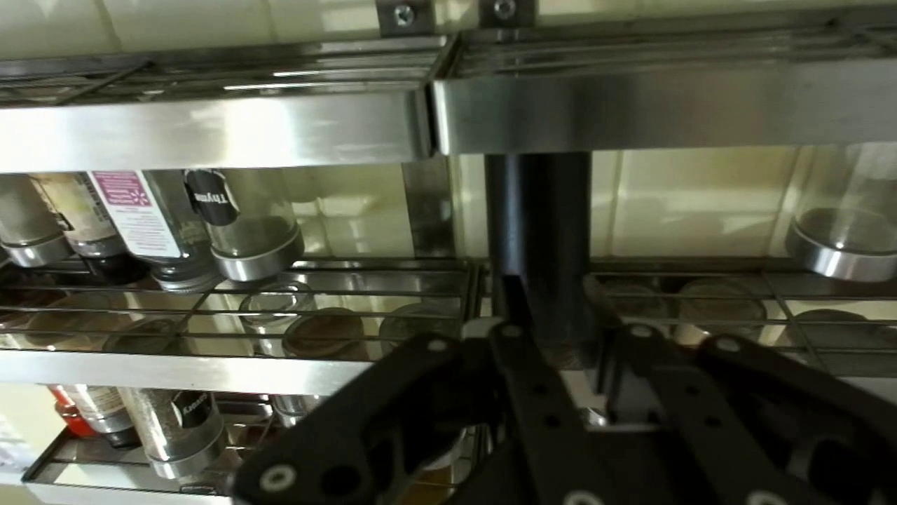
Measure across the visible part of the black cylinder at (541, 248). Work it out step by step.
Real size ≈ 3.8 cm
Edges: (489, 250), (588, 247)
Size in pixels = sqrt((588 - 489)^2 + (250 - 247)^2) = 99 px
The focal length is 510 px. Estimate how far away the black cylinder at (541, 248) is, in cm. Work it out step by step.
Depth = focal length * real size / size in pixels = 510 * 3.8 / 99 = 19.6 cm
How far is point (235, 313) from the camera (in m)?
0.282
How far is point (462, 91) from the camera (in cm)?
16.2
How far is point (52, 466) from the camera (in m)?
0.359
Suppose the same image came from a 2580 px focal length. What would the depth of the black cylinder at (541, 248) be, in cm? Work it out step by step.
Depth = focal length * real size / size in pixels = 2580 * 3.8 / 99 = 99.0 cm
